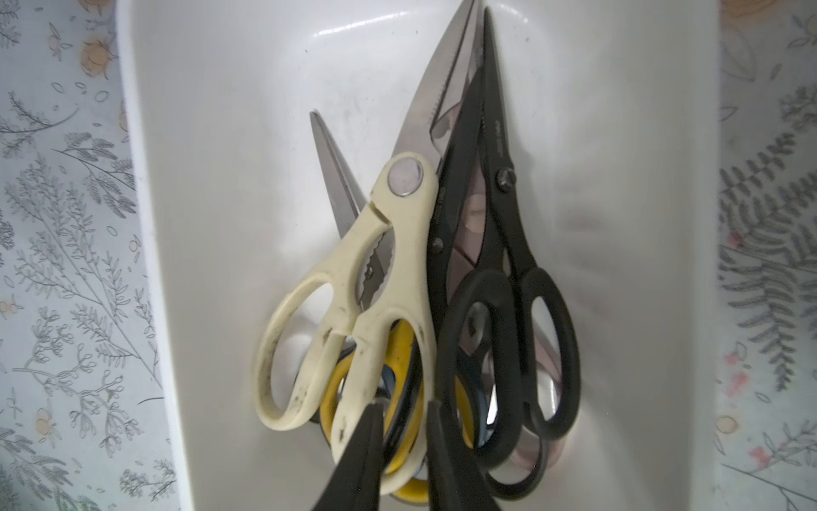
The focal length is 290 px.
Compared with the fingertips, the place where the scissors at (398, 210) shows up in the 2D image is higher.
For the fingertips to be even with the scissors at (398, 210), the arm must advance 4.3 centimeters.
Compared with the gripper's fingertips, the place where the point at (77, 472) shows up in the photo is lower.
